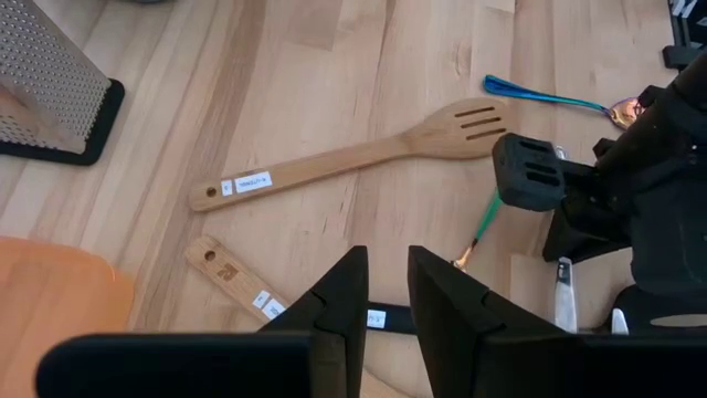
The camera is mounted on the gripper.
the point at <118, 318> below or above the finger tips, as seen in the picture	below
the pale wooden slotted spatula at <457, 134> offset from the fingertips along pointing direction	23.0 centimeters
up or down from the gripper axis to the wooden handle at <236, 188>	down
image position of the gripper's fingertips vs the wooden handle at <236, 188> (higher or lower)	lower
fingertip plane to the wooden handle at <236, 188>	17.2 centimeters
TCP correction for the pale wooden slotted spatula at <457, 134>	8.1 centimeters to the right, then 0.3 centimeters up
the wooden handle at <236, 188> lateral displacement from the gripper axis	10.5 centimeters to the left
